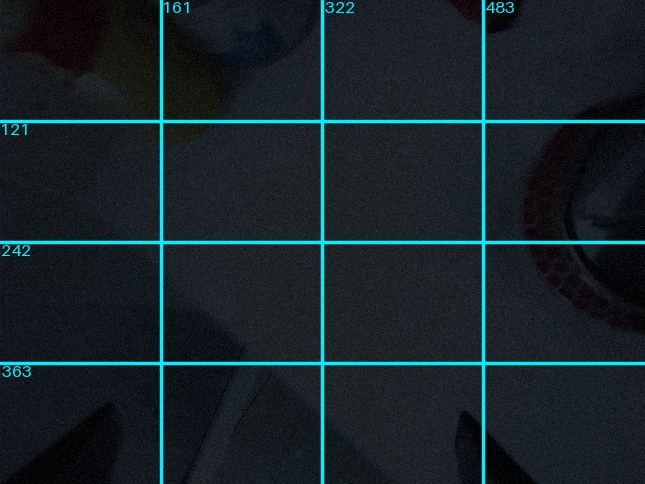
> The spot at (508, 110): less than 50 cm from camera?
Yes
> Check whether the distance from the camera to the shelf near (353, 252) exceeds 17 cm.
Yes
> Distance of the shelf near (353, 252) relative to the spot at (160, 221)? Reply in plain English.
Looks like 12.8 cm.
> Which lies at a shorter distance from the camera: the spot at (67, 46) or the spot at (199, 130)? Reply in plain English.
The spot at (67, 46), it seems.
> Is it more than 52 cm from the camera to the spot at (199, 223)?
No
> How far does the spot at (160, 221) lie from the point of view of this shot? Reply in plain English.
The camera is 28.9 cm from the spot at (160, 221).
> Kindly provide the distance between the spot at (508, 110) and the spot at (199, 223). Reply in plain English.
Around 18.4 cm, point to point.
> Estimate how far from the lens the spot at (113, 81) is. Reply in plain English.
Somewhere near 22.5 cm.
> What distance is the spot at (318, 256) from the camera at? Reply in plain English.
Approximately 25.1 cm.
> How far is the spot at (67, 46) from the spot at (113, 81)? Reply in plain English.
My estimate is 2.8 cm.
